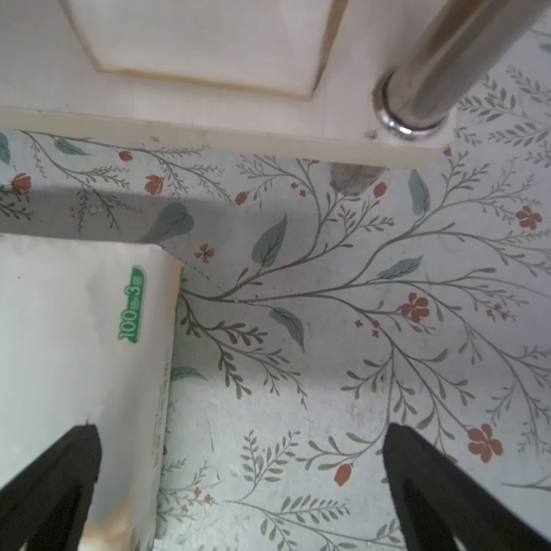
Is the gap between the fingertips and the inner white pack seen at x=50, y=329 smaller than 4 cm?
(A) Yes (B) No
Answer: (B)
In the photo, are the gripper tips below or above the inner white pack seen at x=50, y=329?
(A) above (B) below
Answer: (B)
